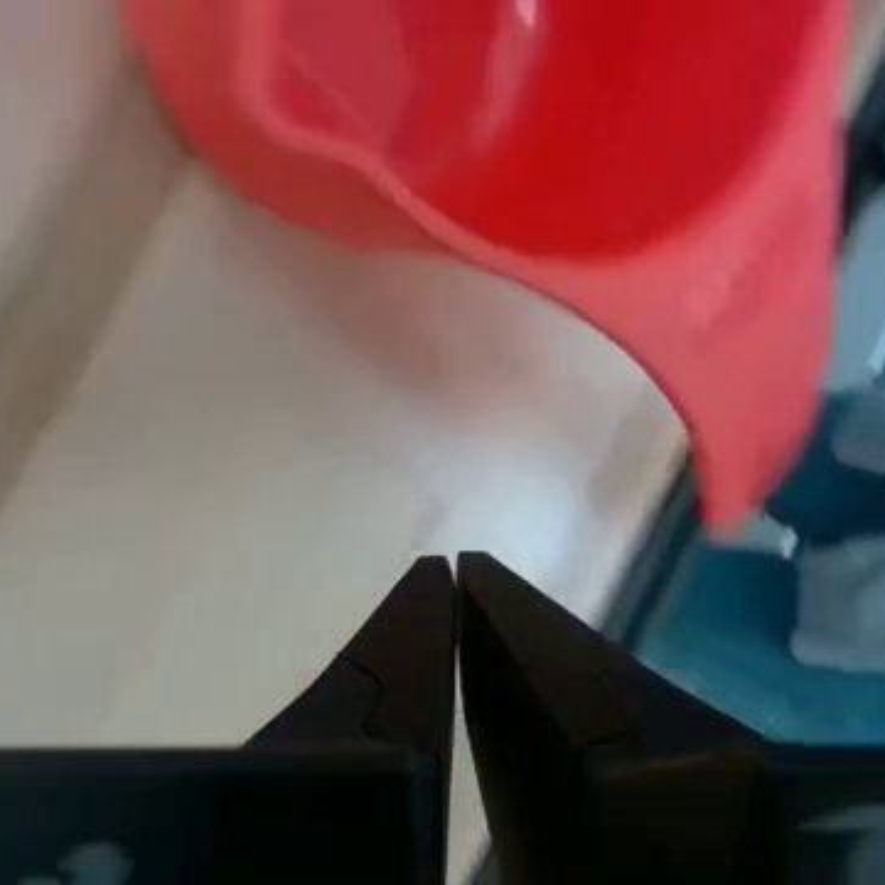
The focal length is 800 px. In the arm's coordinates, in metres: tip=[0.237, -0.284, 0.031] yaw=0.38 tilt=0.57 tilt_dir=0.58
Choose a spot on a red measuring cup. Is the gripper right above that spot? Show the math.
Red measuring cup: at (510, 131)
Where the gripper would land: (332, 521)
Gap right in the image ≈ 0.027 m
Gap up in the image ≈ 0.065 m
Image right, in the arm's axes = (cos(yaw), sin(yaw)) = (cos(0.38), sin(0.38)) = (0.929, 0.371)
Image up, in the arm's axes = (-sin(yaw), cos(yaw)) = (-0.371, 0.929)
Move = gap right × image right + gap up × image up = 0.027 × (0.929, 0.371) + 0.065 × (-0.371, 0.929) = (0.001, 0.070) m
Goal = tip + move = (0.237, -0.284) + (0.001, 0.070) = (0.238, -0.214) m
Distance to move = √(0.001² + 0.070²) = 0.070 m
Lined up (within 0.02 m)? 0.070 ≥ 0.02, so no
